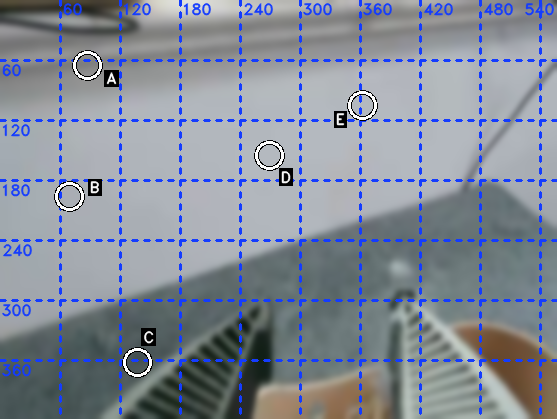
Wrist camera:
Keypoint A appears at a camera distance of 14.5 inches.
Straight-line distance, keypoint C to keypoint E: 12.8 inches.
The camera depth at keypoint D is 20.0 inches.
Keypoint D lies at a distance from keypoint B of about 7.4 inches.
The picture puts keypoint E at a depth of 20.7 inches.
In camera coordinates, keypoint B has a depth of 16.9 inches.
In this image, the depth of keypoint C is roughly 16.0 inches.
